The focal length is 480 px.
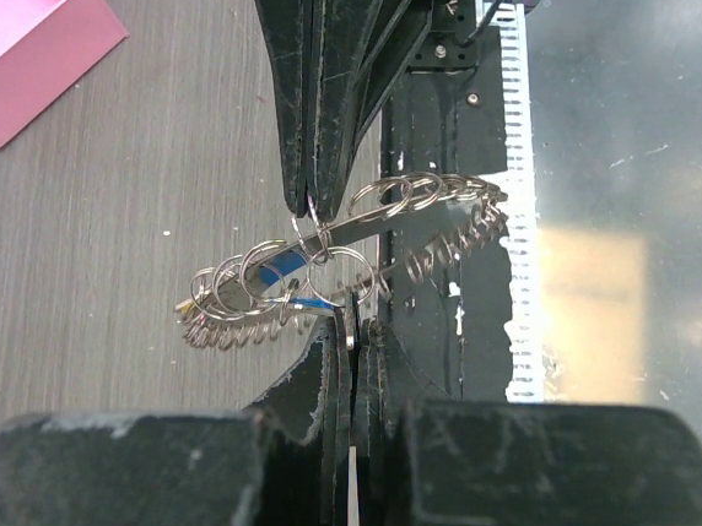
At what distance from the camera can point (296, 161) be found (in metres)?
0.130

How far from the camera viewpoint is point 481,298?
1.342ft

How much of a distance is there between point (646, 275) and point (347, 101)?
38.8 cm

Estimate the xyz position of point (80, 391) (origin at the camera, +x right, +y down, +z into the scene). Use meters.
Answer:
(-0.230, 0.110, 0.412)

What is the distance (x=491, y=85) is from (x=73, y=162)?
39.2cm

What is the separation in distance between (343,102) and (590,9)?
0.455 meters

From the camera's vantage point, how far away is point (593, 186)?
1.384 feet

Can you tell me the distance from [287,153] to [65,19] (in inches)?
15.64

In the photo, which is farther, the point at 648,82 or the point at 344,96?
the point at 648,82

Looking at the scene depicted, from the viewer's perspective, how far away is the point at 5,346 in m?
0.422

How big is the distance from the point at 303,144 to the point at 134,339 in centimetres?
35.2

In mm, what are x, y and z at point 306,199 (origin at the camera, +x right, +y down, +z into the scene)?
(-13, -18, 137)

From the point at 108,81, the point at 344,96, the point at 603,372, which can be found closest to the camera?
the point at 344,96

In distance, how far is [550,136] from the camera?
1.418 feet

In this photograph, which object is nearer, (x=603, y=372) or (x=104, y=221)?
(x=603, y=372)

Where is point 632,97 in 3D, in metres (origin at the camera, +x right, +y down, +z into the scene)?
(0.260, -0.153, 0.435)

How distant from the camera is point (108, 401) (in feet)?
1.344

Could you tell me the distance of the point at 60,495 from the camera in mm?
31

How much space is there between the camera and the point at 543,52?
1.468 ft

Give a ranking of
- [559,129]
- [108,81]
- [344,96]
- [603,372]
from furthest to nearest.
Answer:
1. [108,81]
2. [559,129]
3. [603,372]
4. [344,96]

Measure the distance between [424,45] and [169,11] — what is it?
0.249 m

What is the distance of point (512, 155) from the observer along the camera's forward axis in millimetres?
431

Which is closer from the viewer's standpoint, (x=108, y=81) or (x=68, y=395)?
(x=68, y=395)
